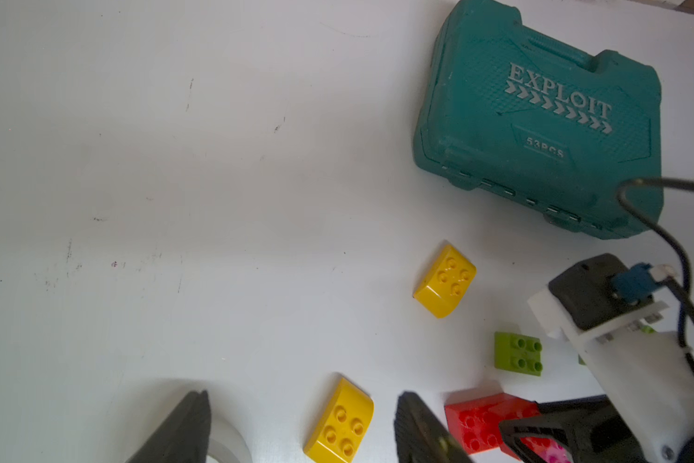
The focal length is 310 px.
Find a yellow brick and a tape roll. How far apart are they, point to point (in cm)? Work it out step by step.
Yellow brick: at (333, 443), depth ≈ 24.1 cm
Tape roll: at (228, 448), depth ≈ 21.1 cm
Offset across the image ≈ 7.6 cm
Depth offset = 24.1 - 21.1 = 3.0 cm
Total distance = √(offset across the image² + depth offset²) = √(7.6² + 3.0²) = 8.2 cm
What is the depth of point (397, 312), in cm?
29.4
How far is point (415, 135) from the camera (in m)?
0.33
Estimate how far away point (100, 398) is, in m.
0.24
